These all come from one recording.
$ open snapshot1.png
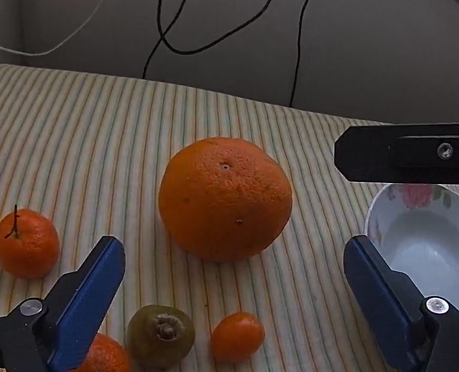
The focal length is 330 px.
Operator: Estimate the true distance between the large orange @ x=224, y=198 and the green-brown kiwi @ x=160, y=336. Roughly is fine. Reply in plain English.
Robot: The straight-line distance between the large orange @ x=224, y=198 and the green-brown kiwi @ x=160, y=336 is 3 inches.
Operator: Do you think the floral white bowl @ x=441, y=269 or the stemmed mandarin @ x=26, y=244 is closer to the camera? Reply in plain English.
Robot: Looking at the floral white bowl @ x=441, y=269 and the stemmed mandarin @ x=26, y=244, the camera sits closer to the stemmed mandarin.
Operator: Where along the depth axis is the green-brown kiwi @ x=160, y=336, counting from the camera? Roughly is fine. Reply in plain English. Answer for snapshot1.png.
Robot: Judging by eye, the green-brown kiwi @ x=160, y=336 is 5 inches from the camera.
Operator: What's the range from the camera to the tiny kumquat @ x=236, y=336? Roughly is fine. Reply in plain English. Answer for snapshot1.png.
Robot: The tiny kumquat @ x=236, y=336 sits 6 inches from the camera.
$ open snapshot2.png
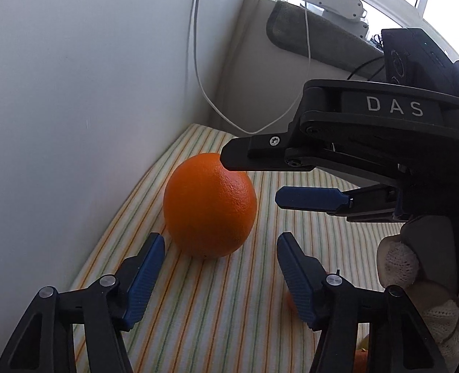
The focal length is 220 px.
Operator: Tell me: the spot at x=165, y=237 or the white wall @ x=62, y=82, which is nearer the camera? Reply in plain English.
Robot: The nearer to the camera, of the spot at x=165, y=237 and the white wall @ x=62, y=82, is the white wall @ x=62, y=82.
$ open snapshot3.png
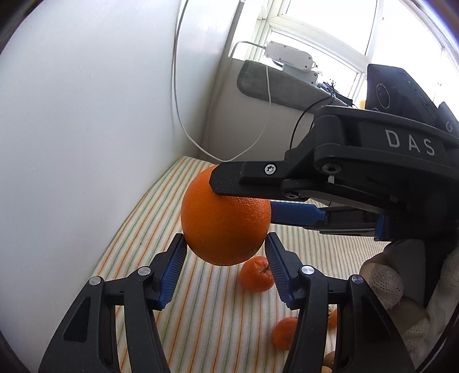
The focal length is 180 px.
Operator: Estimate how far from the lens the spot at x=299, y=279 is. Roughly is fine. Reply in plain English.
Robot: The photo places the spot at x=299, y=279 at a depth of 3 inches.
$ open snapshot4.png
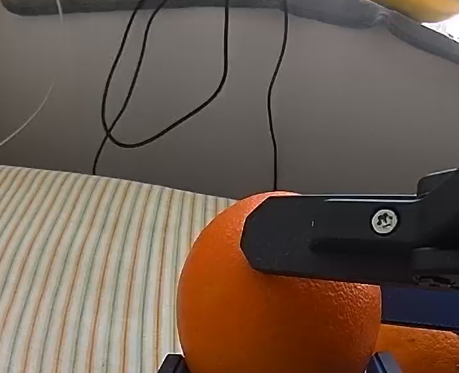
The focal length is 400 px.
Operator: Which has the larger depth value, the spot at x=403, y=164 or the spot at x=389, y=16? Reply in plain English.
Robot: Depth comparison of the spot at x=403, y=164 and the spot at x=389, y=16: the farther is the spot at x=403, y=164.
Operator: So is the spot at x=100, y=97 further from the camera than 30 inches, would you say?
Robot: nope
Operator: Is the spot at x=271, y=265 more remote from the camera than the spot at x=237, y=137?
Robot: nope
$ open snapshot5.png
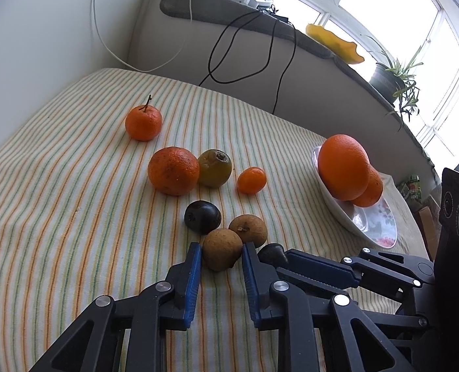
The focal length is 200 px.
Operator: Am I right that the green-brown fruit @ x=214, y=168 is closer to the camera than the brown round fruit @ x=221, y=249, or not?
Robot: nope
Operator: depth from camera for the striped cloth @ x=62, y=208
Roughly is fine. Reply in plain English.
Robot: The camera is separated from the striped cloth @ x=62, y=208 by 4 inches.
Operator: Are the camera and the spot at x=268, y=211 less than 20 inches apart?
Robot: yep
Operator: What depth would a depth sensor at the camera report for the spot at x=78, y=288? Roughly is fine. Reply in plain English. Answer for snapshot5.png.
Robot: The spot at x=78, y=288 has a depth from the camera of 3 inches.
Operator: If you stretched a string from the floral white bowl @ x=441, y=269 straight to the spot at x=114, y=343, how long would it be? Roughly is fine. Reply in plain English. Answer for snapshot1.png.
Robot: In the real scene, the floral white bowl @ x=441, y=269 and the spot at x=114, y=343 are separated by 10 inches, point to point.
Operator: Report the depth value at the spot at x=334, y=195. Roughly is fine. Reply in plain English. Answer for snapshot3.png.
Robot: The z-distance from the camera to the spot at x=334, y=195 is 3 inches.
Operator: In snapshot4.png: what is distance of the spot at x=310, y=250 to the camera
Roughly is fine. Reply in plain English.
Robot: The estimated depth of the spot at x=310, y=250 from the camera is 3 inches.
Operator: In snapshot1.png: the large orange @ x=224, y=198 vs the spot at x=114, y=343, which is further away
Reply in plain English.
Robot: Given the large orange @ x=224, y=198 and the spot at x=114, y=343, the farther one from the lens is the large orange @ x=224, y=198.
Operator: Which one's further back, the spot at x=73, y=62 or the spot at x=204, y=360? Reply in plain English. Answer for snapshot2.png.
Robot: Between the spot at x=73, y=62 and the spot at x=204, y=360, the object deeper in the scene is the spot at x=204, y=360.
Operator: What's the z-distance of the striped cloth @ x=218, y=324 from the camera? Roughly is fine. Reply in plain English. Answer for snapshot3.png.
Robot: Along the camera's viewing axis, the striped cloth @ x=218, y=324 is 5 inches out.
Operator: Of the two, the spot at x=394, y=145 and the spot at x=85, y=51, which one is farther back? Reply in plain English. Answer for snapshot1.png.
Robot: From the camera's viewpoint, the farther of the spot at x=394, y=145 and the spot at x=85, y=51 is the spot at x=85, y=51.
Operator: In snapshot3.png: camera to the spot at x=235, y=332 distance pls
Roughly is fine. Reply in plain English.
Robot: The distance between the lens and the spot at x=235, y=332 is 5 inches.
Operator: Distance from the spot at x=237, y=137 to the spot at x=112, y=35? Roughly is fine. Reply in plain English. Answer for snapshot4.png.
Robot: The actual distance between the spot at x=112, y=35 and the spot at x=237, y=137 is close to 7 inches.
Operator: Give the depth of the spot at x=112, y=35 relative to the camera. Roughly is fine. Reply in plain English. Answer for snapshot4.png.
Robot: The estimated depth of the spot at x=112, y=35 from the camera is 16 inches.
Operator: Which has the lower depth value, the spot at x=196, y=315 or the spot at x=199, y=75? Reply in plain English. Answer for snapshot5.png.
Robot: Between the spot at x=196, y=315 and the spot at x=199, y=75, the lens is nearest to the spot at x=196, y=315.
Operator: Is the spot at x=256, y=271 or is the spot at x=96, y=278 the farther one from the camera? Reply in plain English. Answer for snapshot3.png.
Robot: Of the spot at x=256, y=271 and the spot at x=96, y=278, the camera is farther from the spot at x=256, y=271.
